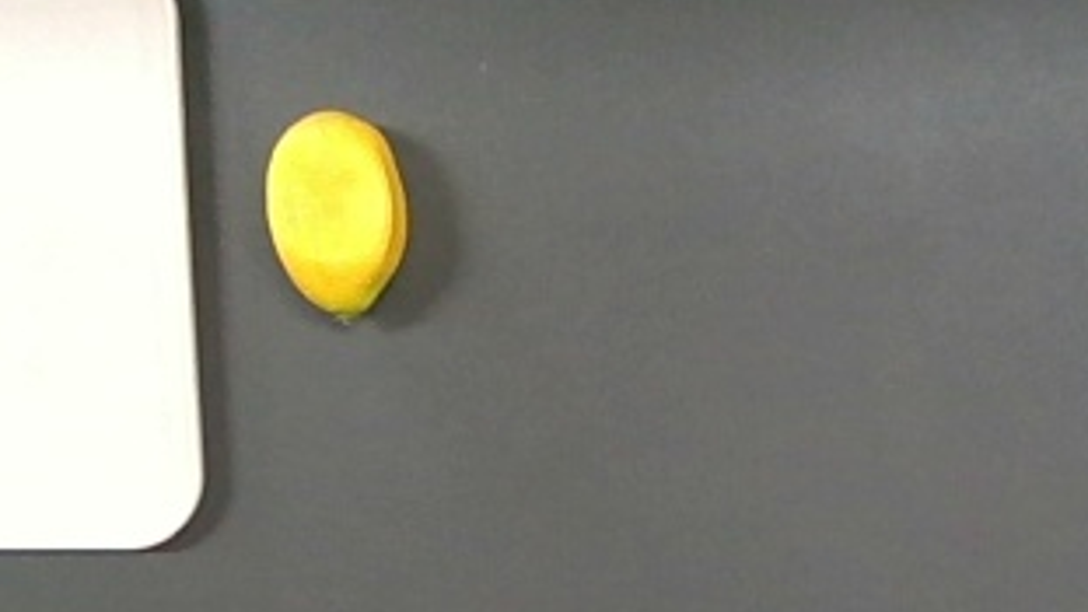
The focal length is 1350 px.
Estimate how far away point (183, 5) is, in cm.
58.8
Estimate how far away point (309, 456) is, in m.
0.61
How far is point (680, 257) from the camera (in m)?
0.60
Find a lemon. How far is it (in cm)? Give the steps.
Pixel: (337, 183)
Edges: (337, 113), (337, 316)
Size in pixels = 316 - 113 = 203 px
True size: about 8.5 cm
Depth = focal length * true size / size in pixels = 1350 * 8.5 / 203 = 56.5 cm
